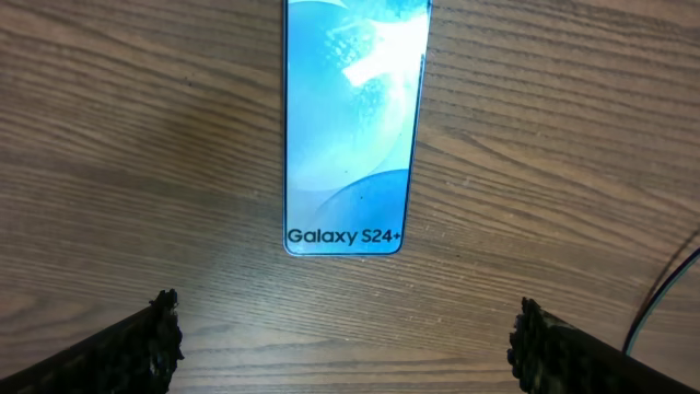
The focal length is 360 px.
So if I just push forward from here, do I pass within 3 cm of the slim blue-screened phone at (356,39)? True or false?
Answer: False
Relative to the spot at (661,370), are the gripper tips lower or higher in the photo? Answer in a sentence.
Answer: In the photo, the gripper tips appear higher than the spot at (661,370).
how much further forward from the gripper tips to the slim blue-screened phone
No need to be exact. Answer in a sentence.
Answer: It's 13 cm.
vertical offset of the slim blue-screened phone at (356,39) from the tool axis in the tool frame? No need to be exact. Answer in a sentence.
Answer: Shift 6 cm up.
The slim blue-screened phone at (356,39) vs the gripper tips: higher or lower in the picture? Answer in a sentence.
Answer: In the picture, the slim blue-screened phone at (356,39) appears higher than the gripper tips.
